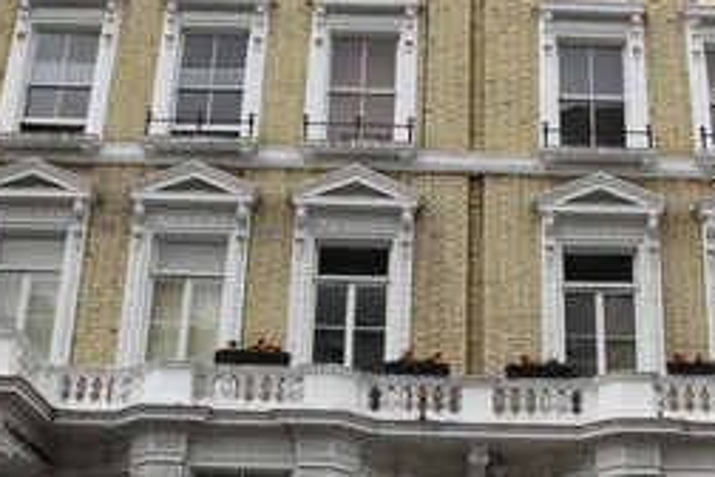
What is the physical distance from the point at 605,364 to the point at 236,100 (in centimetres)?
775

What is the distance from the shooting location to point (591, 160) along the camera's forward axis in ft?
65.1

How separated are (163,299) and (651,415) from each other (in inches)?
315

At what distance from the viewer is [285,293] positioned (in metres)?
19.3

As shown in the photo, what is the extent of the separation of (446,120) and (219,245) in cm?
434

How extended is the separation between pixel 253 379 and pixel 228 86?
6027 millimetres

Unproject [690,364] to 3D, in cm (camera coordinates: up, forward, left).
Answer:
(-188, 1768, -496)

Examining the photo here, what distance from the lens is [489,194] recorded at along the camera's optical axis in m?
19.9

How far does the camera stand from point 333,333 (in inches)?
761

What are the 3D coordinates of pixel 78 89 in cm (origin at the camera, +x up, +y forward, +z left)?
(259, 2146, 482)

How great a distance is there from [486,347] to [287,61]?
6.24 m

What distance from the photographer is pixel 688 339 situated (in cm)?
1876

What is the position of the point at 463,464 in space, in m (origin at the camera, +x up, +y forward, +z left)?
(-3.33, 17.81, -1.58)

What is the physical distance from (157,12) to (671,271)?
10.0m

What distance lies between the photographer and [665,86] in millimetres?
20693

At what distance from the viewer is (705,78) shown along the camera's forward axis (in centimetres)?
2073

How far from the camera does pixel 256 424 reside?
16987 mm

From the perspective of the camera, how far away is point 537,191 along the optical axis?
65.1ft
